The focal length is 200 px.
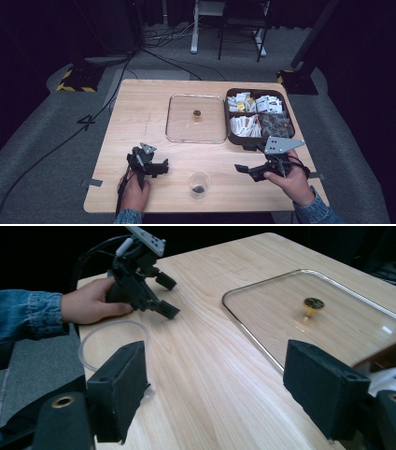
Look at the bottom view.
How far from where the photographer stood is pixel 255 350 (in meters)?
0.312

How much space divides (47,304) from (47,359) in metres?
1.078

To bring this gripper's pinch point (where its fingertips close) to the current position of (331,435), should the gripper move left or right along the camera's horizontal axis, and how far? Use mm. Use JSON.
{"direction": "right", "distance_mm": 37}

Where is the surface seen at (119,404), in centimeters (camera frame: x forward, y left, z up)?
(6.6, 2.6, -2.2)

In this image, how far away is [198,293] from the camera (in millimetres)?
427

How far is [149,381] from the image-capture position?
0.920 ft

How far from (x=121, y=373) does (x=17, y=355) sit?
1543mm

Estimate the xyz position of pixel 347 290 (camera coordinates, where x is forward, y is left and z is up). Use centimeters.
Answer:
(40.6, -30.3, 9.5)

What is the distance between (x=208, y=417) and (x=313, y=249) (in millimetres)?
1690

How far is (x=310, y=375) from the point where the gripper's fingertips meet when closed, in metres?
0.049

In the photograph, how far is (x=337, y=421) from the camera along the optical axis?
67mm

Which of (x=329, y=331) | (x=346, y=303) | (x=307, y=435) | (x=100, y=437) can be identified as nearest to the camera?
(x=100, y=437)

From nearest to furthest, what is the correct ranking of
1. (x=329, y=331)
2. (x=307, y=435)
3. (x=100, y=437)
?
(x=100, y=437), (x=307, y=435), (x=329, y=331)

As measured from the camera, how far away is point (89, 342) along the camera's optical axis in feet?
1.111

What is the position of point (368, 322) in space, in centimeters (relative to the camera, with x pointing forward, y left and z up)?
(34.3, -29.1, 2.6)

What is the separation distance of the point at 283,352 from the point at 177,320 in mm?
185

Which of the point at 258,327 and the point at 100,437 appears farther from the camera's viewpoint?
the point at 258,327

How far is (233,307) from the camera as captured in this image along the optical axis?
387 mm

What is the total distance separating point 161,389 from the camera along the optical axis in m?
0.271

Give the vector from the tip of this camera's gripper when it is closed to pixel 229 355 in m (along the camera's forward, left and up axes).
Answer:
(0.195, -0.039, -0.020)

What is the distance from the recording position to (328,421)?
70 mm

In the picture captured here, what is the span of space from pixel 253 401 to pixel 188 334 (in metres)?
0.150

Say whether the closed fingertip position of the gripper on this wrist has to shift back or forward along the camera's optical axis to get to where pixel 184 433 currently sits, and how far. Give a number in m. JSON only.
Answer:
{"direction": "forward", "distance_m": 0.118}

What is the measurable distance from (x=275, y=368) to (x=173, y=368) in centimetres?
14.5

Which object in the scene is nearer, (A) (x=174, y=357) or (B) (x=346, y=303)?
(A) (x=174, y=357)

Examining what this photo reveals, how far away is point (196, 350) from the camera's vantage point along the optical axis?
1.040 ft

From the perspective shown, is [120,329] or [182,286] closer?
[120,329]
